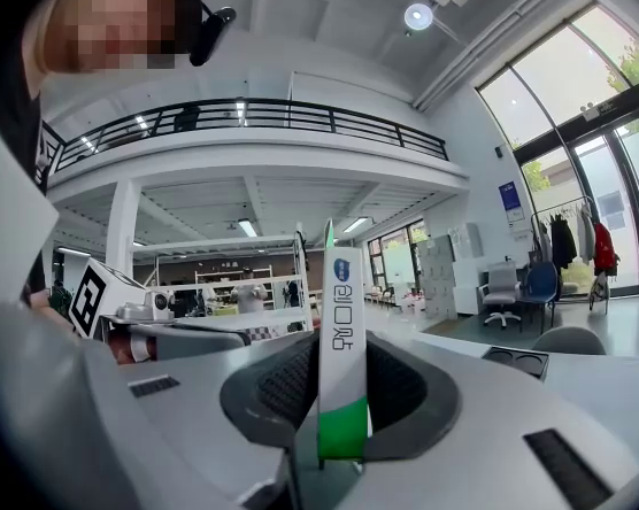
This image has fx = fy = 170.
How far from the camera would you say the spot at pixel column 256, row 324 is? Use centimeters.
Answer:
~168.6 centimeters
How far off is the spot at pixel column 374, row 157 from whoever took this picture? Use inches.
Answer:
~82.9 inches
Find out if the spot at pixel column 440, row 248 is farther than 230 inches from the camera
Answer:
No
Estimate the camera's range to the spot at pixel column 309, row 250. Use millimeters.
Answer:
~5227 millimeters
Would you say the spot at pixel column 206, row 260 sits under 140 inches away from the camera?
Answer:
No
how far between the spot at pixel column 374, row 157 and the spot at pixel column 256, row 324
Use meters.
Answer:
~2.504 meters
